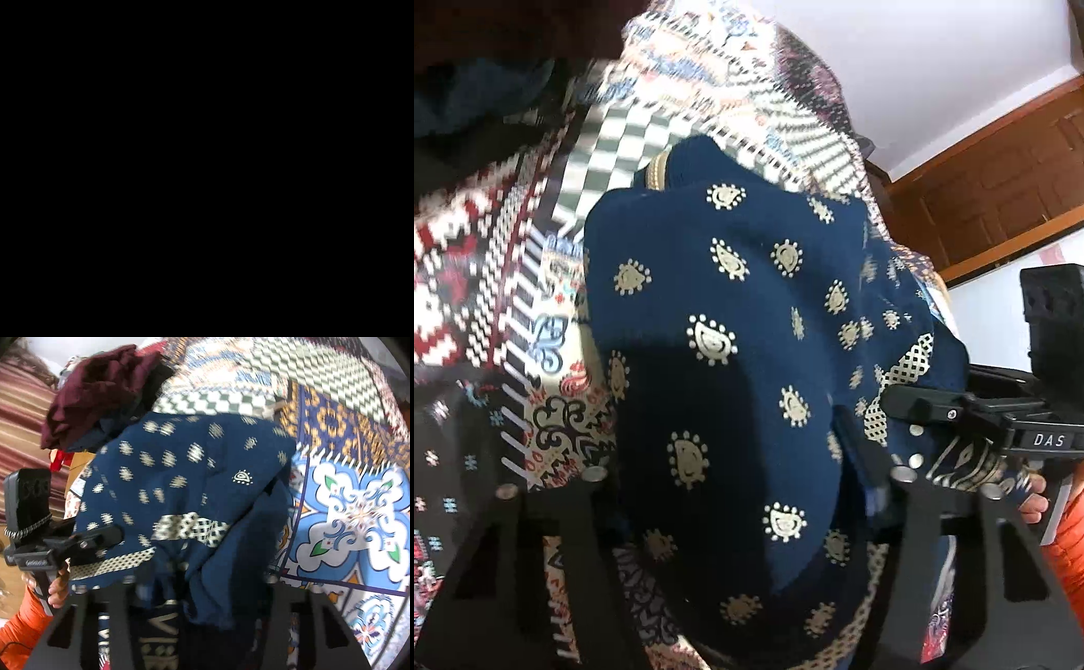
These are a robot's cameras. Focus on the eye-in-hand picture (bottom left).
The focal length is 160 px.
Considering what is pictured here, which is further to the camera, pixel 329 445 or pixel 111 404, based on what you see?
pixel 111 404

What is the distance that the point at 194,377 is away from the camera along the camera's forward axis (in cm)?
18.2

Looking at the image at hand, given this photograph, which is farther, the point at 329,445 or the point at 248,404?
the point at 248,404

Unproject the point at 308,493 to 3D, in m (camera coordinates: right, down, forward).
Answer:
(0.095, -0.009, 0.130)

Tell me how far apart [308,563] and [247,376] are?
21.3 centimetres

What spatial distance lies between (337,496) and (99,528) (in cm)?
21.7

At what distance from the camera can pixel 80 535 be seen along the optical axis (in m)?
0.11

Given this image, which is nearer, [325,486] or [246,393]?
[325,486]

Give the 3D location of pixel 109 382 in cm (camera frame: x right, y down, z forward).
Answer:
(-13.4, -17.5, 15.9)

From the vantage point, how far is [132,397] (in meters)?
0.21

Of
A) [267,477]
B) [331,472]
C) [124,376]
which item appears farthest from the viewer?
[124,376]

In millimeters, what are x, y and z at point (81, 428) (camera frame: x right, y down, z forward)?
(-211, -132, 202)

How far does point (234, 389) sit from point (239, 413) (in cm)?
3.6

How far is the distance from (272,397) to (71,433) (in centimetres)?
32.2

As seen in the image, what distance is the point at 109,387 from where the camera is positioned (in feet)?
0.53

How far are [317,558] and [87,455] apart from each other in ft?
2.71

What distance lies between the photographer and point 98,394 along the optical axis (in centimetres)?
15.5

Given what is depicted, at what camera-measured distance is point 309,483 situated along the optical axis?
0.429ft

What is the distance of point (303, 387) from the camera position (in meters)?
0.14

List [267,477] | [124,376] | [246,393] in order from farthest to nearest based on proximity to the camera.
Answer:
[124,376], [246,393], [267,477]

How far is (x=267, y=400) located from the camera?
5.82 inches

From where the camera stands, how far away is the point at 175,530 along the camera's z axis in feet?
0.38

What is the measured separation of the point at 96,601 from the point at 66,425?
0.28 meters
